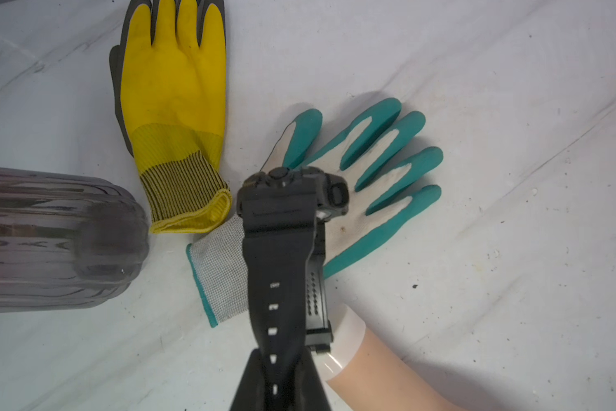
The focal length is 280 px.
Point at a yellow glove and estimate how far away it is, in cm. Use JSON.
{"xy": [169, 56], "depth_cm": 25.0}
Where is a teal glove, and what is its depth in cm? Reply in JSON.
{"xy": [356, 154], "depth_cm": 22.0}
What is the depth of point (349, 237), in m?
0.215
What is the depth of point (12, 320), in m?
0.273
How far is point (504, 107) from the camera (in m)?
0.227
